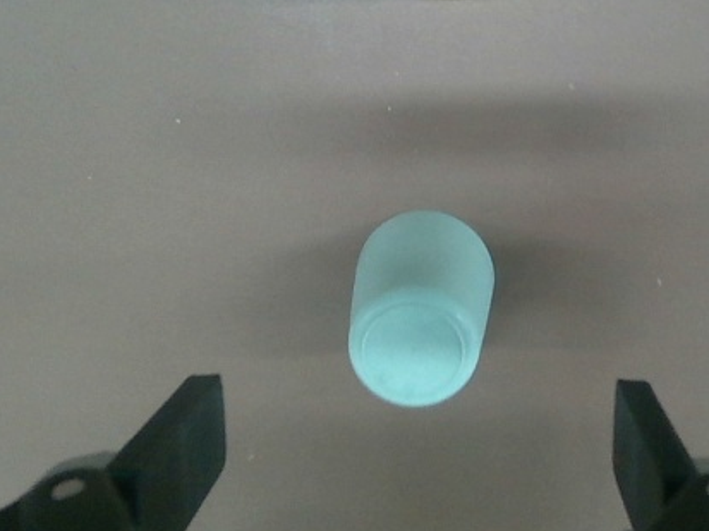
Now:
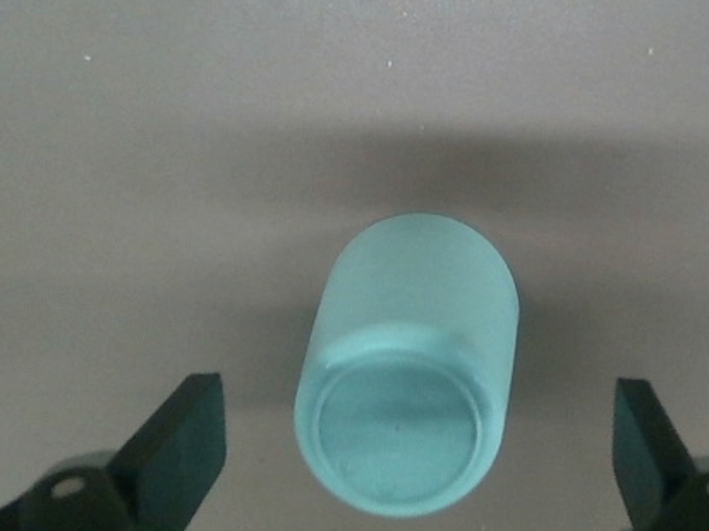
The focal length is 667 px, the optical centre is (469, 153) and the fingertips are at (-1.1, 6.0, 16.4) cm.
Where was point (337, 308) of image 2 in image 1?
[368, 278]
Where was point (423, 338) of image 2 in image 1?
[426, 295]
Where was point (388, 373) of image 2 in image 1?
[406, 317]
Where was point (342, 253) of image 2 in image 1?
[369, 237]
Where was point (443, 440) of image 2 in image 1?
[443, 355]
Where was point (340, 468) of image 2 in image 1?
[379, 378]
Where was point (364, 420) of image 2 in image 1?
[392, 347]
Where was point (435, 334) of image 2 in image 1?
[434, 292]
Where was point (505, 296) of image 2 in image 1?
[483, 267]
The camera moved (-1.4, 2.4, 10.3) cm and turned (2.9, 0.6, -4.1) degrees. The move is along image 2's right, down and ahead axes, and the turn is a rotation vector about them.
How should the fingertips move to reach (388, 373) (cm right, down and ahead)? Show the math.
Same point in image 1: (406, 317)
Lens distortion: small
Corrected for the turn = (406, 317) rotated by (-2.9, -0.6, 4.1) degrees = (385, 348)
Disparity in y = 348 - 373 = -25 px
Pixels from centre = 348 - 153 = 195 px
Depth = (focal length * move down - pixels from centre * move ahead) / disparity = (667 * 2.4 - 195 * 10.3) / (-25) = (1600.8 - 2008.5) / (-25) = -407.7 / (-25) = 16.3 cm
Right of the camera = (x - centre x) * depth / focal length = (388 - 469) * 16.3 / 667 = -2.0 cm
Down from the camera = (y - centre y) * depth / focal length = (373 - 153) * 16.3 / 667 = 5.4 cm
Offset = (right, down, depth) - fingertips = (-2.0, 5.4, 16.3) - (-1.1, 6.0, 16.4) = (-0.9, -0.6, -0.1) cm
Would closing now pinch that exact spot? yes
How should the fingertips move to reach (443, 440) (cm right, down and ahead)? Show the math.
Same point in image 1: (443, 355)
Lens distortion: small
Corrected for the turn = (443, 355) rotated by (-2.9, -0.6, 4.1) degrees = (420, 390)
Disparity in y = 390 - 440 = -50 px
Pixels from centre = 390 - 153 = 237 px
Depth = (focal length * move down - pixels from centre * move ahead) / disparity = (667 * 2.4 - 237 * 10.3) / (-50) = (1600.8 - 2441.1) / (-50) = -840.3 / (-50) = 16.8 cm
Right of the camera = (x - centre x) * depth / focal length = (443 - 469) * 16.8 / 667 = -0.7 cm
Down from the camera = (y - centre y) * depth / focal length = (440 - 153) * 16.8 / 667 = 7.2 cm
Offset = (right, down, depth) - fingertips = (-0.7, 7.2, 16.8) - (-1.1, 6.0, 16.4) = (0.4, 1.2, 0.4) cm
Would closing now pinch that exact spot? maybe
